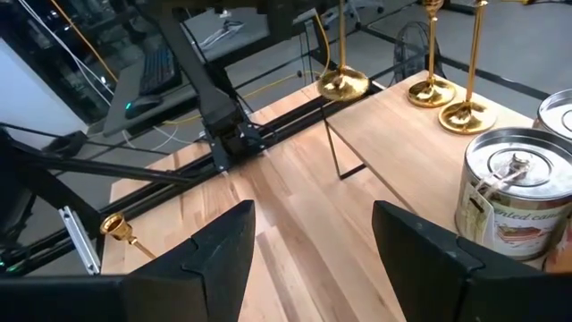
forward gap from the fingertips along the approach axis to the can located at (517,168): 102 mm
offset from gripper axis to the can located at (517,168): right by 157 mm; down by 25 mm
